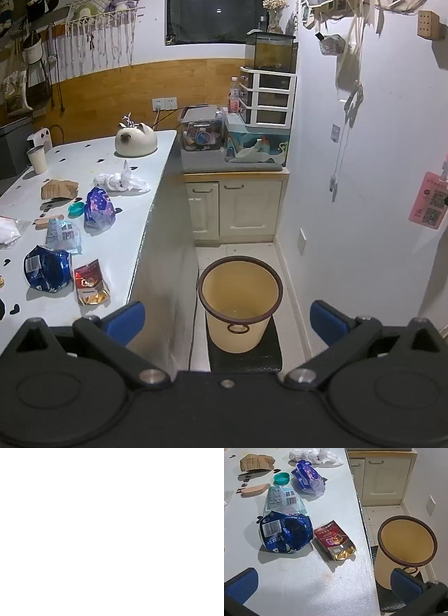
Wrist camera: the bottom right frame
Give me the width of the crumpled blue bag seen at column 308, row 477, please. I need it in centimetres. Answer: I'd say 6.3 centimetres.
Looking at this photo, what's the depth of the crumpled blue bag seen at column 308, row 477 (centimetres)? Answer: I'd say 51.9 centimetres.
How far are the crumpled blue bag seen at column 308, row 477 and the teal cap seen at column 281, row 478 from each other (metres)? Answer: ~0.134 metres
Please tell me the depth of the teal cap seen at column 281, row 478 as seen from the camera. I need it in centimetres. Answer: That's 61.4 centimetres.
